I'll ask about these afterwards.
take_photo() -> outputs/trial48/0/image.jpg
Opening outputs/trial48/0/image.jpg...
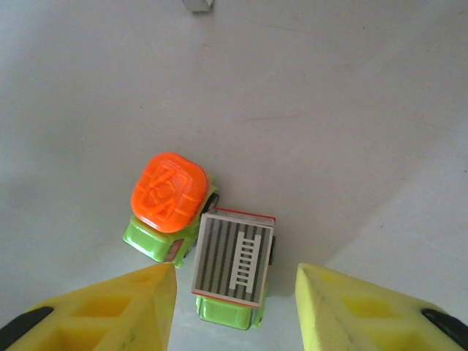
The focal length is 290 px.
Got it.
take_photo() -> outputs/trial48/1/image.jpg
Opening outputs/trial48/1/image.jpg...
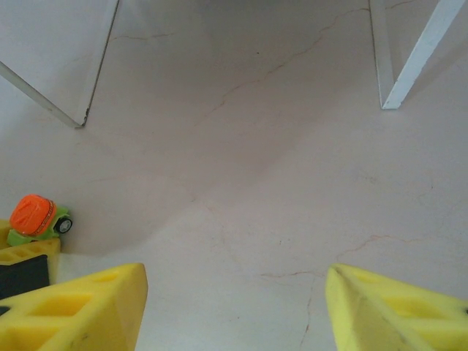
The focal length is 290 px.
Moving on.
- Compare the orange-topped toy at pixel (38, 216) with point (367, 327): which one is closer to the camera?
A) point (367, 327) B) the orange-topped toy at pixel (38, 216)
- A
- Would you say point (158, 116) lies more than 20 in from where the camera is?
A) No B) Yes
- A
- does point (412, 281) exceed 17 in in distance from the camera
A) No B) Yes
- A
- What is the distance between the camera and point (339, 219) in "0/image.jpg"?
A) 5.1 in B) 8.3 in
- A
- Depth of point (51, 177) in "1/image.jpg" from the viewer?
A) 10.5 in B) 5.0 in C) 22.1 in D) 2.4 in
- A
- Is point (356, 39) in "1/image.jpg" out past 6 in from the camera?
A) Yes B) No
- A
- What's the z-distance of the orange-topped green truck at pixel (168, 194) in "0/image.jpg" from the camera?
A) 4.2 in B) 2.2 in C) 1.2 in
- A
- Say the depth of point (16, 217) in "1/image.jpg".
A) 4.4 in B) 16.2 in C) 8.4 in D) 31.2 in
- C
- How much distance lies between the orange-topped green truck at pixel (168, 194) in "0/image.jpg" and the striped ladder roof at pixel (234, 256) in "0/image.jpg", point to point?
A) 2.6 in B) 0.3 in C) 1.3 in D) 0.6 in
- C
